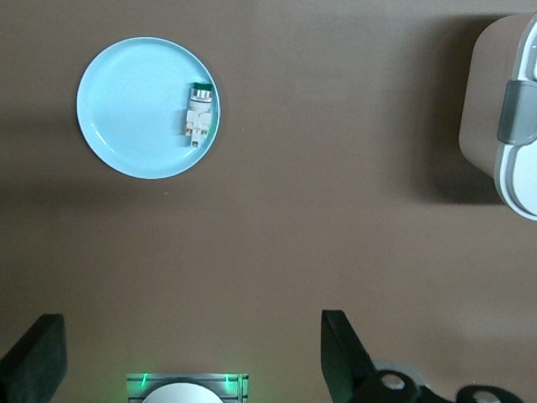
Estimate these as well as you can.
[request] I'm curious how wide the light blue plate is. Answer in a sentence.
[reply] To fit around the light blue plate, the fingers should spread 7.3 in.
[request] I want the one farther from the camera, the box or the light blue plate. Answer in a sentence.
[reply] Out of the box and the light blue plate, the one further from the camera is the light blue plate.
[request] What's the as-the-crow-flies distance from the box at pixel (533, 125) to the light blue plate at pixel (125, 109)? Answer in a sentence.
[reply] The box and the light blue plate are 18.2 in apart.
